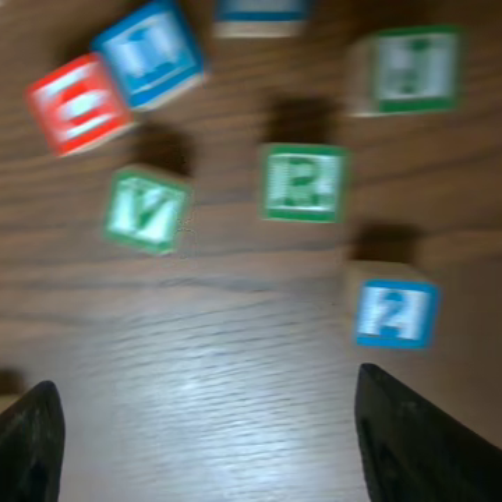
<question>Relative to the green picture cube at pixel <406, 57>, is the gripper positioned on the left or the right in this image?</question>
<answer>Left.</answer>
<question>The spot occupied by the green picture cube at pixel <406, 57> is where the block at pixel <149, 49> needs to end up; what move in the camera's left/right, up/down and forward/back directions gets it there? (in inches)</question>
<answer>Right 3.7 inches, down 0.2 inches, back 0.2 inches.</answer>
<question>The direction from the green-faced cube at pixel <304, 168> to the block at pixel <149, 49> in the image: down or up?</question>
<answer>Up.</answer>
<question>In the camera image, which side of the gripper is the green-faced cube at pixel <304, 168> on: left or right?</question>
<answer>Right.</answer>
<question>Going by the photo, to move the red-lettered cube at pixel <81, 112> to where the green picture cube at pixel <406, 57> is, would you go right or left?</question>
<answer>Right.</answer>
<question>Quick one: down or up in the image to get the gripper clear of the red-lettered cube at pixel <81, 112>?</question>
<answer>Down.</answer>
